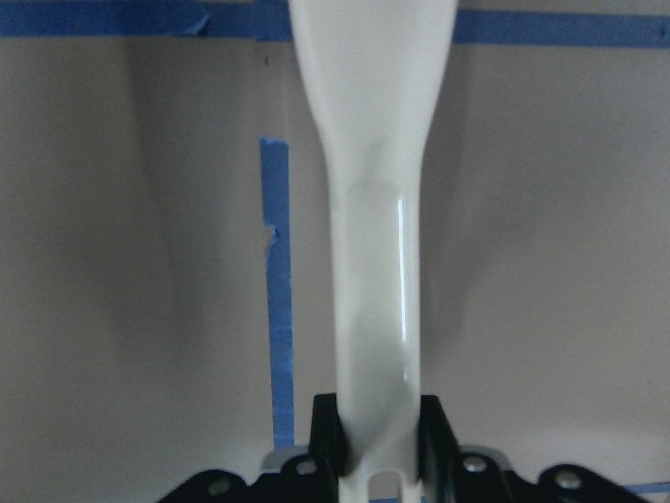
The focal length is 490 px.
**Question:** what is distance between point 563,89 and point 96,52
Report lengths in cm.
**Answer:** Around 15.6 centimeters, point to point.

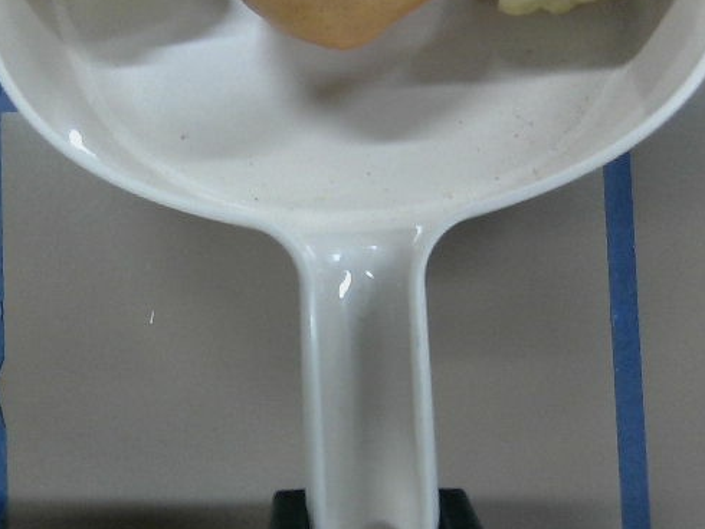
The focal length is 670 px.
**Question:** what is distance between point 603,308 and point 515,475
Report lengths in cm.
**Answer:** Around 7.1 centimeters, point to point.

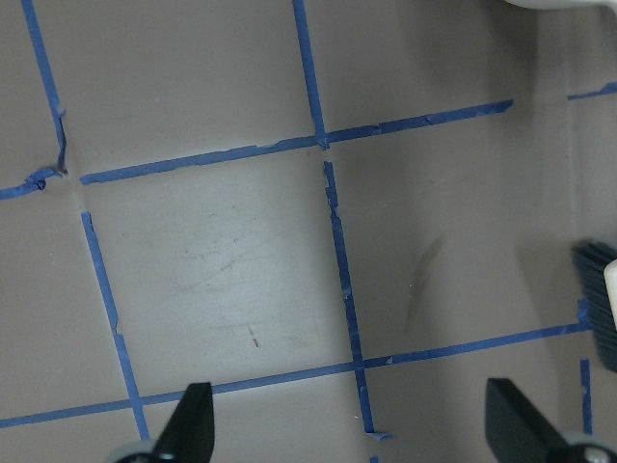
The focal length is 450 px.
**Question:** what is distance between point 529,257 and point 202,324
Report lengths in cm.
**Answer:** Around 34.0 centimeters, point to point.

